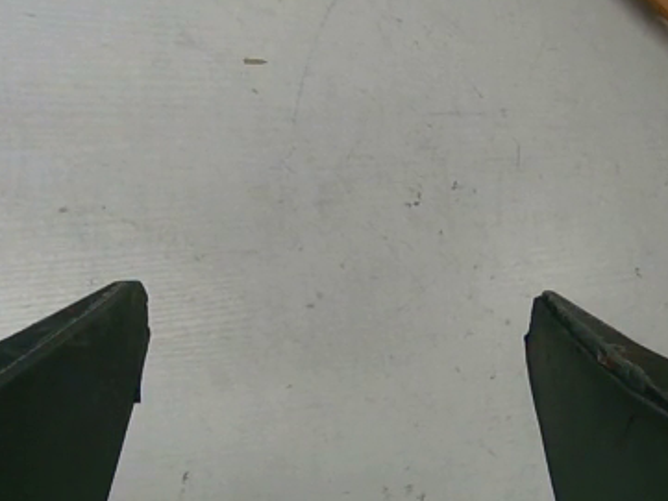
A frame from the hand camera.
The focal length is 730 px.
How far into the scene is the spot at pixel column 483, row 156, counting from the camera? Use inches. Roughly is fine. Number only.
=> 16
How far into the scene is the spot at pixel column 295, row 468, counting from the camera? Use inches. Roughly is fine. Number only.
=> 14
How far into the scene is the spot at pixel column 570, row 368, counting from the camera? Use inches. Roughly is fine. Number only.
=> 5
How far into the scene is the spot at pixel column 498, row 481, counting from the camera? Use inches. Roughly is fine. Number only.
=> 15
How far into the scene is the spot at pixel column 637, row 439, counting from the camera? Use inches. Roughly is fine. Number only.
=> 4
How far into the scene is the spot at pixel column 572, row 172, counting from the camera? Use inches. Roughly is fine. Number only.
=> 17
